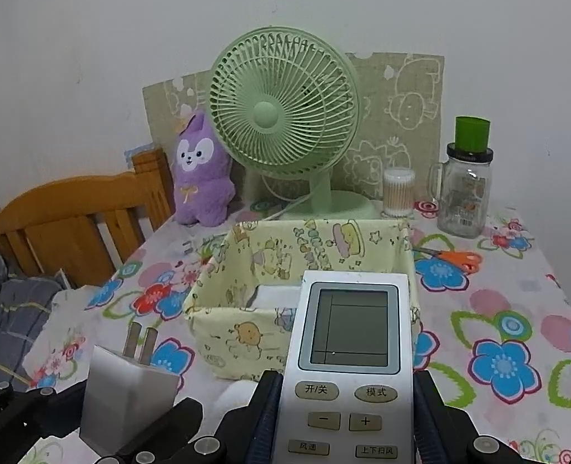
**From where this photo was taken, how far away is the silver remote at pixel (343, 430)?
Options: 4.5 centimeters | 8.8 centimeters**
8.8 centimeters

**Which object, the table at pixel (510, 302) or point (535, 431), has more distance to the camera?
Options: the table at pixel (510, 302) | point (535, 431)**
the table at pixel (510, 302)

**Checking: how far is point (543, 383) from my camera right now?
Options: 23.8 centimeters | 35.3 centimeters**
23.8 centimeters

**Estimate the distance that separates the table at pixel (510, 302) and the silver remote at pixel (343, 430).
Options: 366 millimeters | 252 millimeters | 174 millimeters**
366 millimeters

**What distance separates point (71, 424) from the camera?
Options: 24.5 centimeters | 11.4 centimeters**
11.4 centimeters

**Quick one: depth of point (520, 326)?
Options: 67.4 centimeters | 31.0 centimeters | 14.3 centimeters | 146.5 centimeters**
31.0 centimeters

